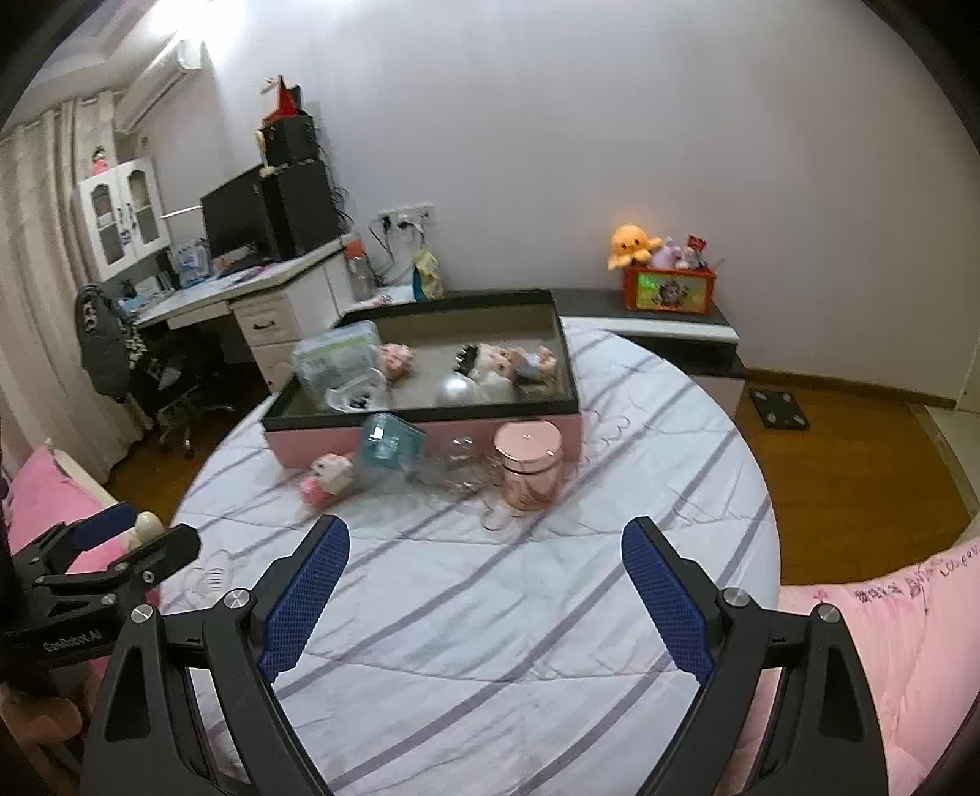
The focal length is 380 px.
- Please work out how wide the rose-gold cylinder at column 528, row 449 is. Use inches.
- about 1.5 inches
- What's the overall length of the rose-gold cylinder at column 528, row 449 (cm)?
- about 6.2 centimetres
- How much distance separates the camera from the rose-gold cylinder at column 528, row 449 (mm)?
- about 245 millimetres
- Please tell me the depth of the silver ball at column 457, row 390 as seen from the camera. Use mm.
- about 315 millimetres
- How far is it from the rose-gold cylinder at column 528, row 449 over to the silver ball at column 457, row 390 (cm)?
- about 9.7 centimetres
